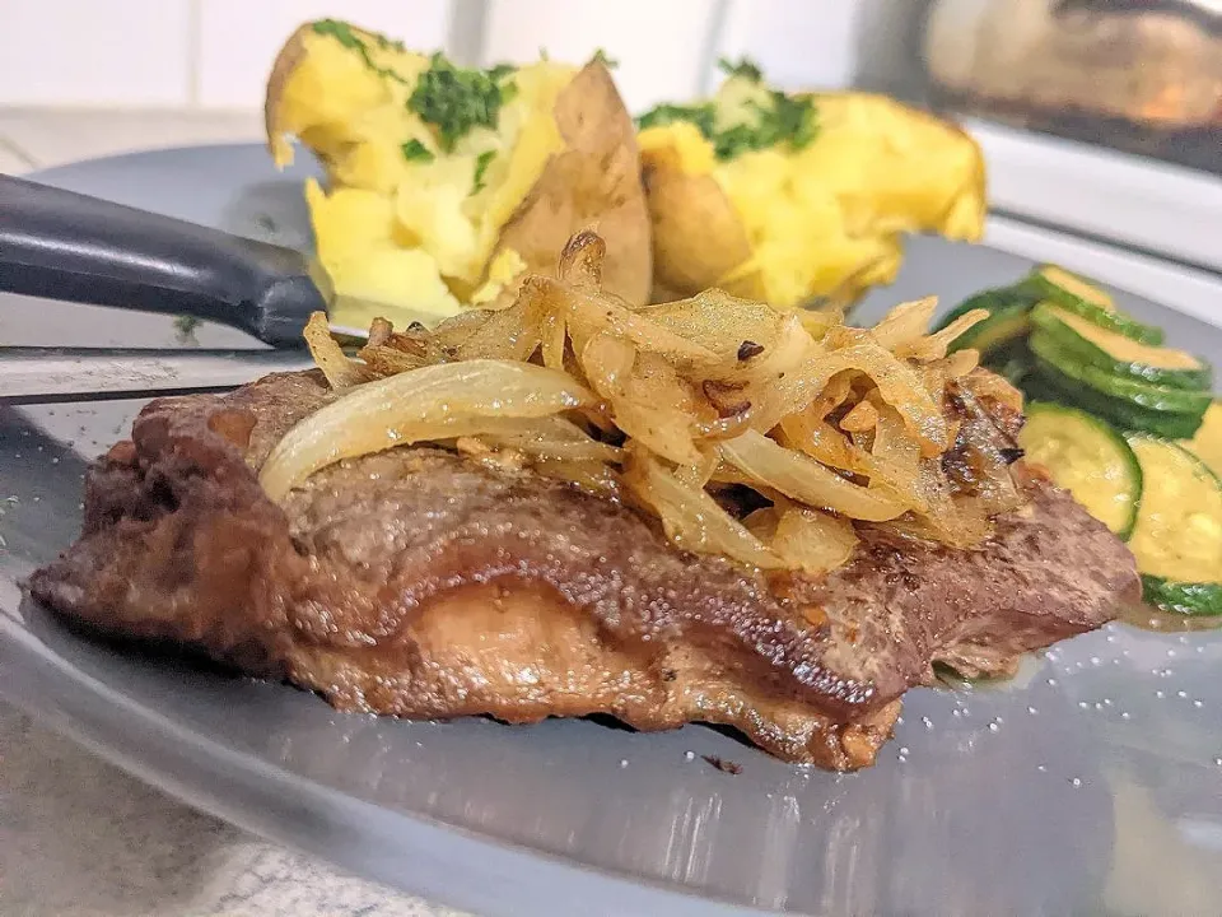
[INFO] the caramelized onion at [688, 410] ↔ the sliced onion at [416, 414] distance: 3.6 centimeters
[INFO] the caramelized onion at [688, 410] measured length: 9.3 centimeters
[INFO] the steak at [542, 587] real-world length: 14.0 centimeters
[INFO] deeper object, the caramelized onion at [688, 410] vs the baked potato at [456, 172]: the baked potato
